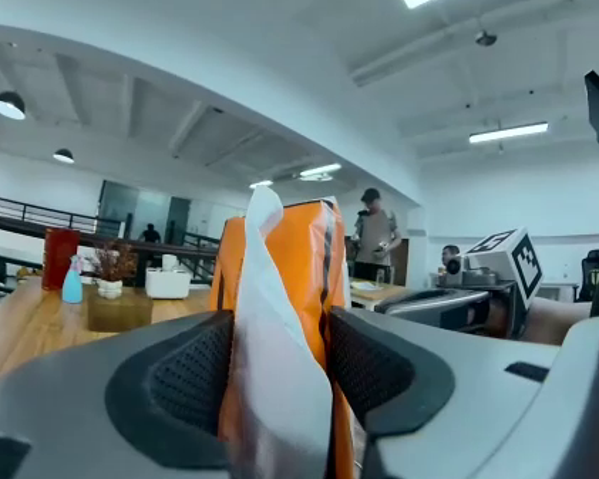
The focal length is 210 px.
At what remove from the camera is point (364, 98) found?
107.47 inches

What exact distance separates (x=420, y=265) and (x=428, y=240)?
1.720ft

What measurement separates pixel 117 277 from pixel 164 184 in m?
5.901

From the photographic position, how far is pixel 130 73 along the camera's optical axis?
0.987 meters

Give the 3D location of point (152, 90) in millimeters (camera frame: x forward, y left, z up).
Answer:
(3013, 2844, 2856)

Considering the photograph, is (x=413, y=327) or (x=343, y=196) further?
(x=343, y=196)

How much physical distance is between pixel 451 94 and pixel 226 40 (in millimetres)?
3186

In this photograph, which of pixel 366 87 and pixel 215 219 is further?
pixel 215 219

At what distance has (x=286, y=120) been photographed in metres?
1.797

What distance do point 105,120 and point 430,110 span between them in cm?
718.3

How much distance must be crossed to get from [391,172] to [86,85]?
6.137 metres

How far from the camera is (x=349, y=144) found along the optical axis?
2455mm

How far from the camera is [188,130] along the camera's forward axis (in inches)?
164.05

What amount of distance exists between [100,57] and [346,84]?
8.990 ft

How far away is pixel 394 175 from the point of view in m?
3.303

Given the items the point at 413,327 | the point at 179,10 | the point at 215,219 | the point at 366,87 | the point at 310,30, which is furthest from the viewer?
the point at 215,219

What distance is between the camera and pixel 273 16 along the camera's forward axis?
1.603 meters

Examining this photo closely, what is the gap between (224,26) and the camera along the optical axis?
1.286 metres

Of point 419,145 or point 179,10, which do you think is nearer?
point 179,10

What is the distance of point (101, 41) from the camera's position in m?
0.692

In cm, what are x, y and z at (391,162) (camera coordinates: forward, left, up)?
(325.9, -152.3, 120.0)

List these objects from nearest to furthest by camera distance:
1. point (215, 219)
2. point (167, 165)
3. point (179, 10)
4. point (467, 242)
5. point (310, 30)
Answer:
point (179, 10) < point (310, 30) < point (467, 242) < point (167, 165) < point (215, 219)

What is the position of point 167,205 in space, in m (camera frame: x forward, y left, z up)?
(5.744, 3.977, 0.938)
